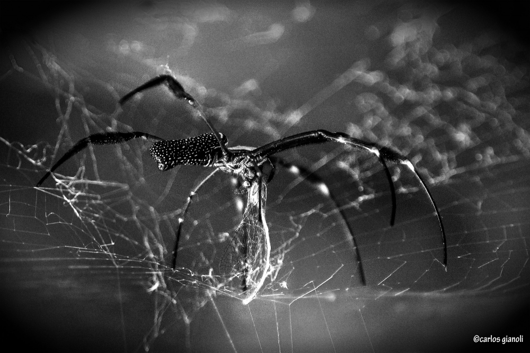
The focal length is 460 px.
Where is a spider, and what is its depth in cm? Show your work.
Pixel: (249, 176)
Edges: (84, 138), (443, 233)
Apparent size = √((443 - 84)² + (233 - 138)²) = 371 px
Real size ≈ 9.0 cm
Distance from the camera = focal length × real size / apparent size = 460 × 9.0 / 371 = 11.2 cm
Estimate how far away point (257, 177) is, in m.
0.111
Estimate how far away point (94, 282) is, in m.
0.158
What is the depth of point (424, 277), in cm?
15.9
